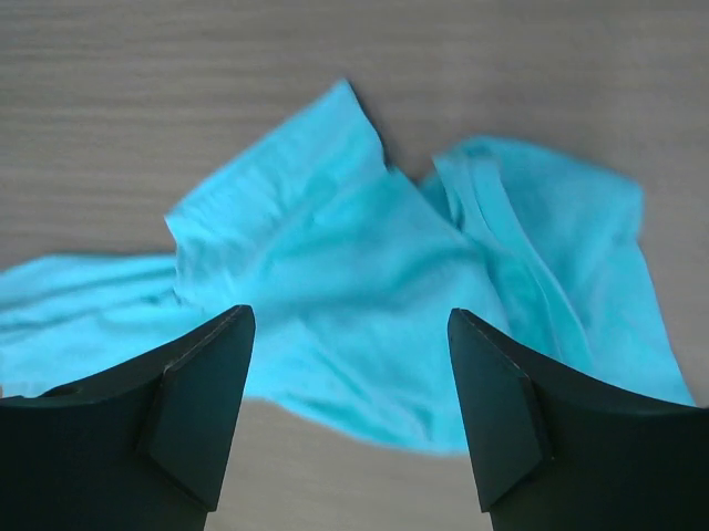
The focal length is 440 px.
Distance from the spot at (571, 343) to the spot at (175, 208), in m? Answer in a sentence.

The actual distance between the spot at (175, 208) and the spot at (571, 343) is close to 0.283 m.

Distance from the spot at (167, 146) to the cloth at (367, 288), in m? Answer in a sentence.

The actual distance between the cloth at (367, 288) and the spot at (167, 146) is close to 0.181 m.

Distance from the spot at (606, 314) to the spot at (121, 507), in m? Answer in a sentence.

The actual distance between the spot at (121, 507) and the spot at (606, 314) is close to 0.258 m.

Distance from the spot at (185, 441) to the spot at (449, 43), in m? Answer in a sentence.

The actual distance between the spot at (449, 43) and the spot at (185, 441) is close to 0.249 m.

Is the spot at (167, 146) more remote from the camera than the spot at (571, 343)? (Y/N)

Y.

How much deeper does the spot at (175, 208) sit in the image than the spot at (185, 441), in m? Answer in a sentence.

In this image, the spot at (175, 208) is behind the spot at (185, 441) by roughly 0.231 m.

